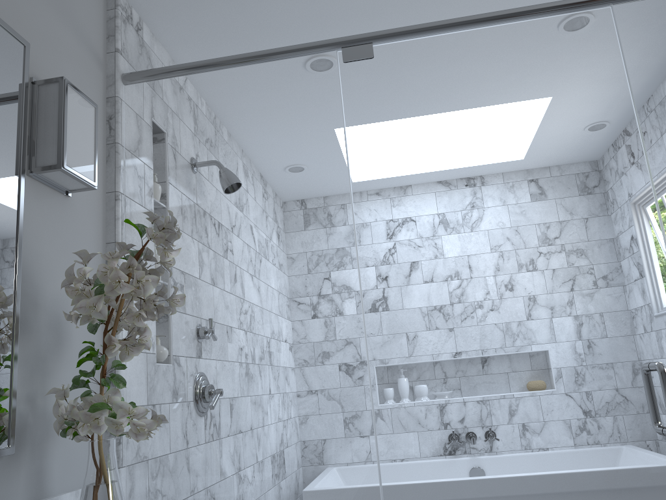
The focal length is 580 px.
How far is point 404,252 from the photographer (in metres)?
6.42

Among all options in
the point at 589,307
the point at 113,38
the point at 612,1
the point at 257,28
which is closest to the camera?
the point at 612,1

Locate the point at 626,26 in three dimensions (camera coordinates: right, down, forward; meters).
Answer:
(2.83, -2.16, 5.57)

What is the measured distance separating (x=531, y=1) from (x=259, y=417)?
3998 mm

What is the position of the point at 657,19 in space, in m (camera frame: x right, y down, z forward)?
(3.10, -2.20, 5.51)

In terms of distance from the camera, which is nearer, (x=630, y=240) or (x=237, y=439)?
(x=237, y=439)

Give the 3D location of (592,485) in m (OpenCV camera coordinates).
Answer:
(1.86, 1.69, 4.14)

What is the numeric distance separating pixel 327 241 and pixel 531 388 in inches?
108

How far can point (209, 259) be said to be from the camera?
551 centimetres

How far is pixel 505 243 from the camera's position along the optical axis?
20.3 ft

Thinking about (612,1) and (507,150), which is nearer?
(612,1)

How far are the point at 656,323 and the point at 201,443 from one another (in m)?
4.06

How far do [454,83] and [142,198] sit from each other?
3344 mm

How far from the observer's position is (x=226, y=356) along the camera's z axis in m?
5.08

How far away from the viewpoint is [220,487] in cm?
434

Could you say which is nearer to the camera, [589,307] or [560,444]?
[560,444]

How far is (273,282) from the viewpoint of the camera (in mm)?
6242

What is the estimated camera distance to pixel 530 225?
6.24 metres

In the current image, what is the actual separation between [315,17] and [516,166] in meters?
4.86

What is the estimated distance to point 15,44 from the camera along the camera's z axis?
4.55 feet

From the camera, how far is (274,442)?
5146 mm

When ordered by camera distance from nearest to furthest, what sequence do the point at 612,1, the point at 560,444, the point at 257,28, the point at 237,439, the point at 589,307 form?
the point at 612,1, the point at 257,28, the point at 237,439, the point at 560,444, the point at 589,307

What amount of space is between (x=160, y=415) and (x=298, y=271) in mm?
5395
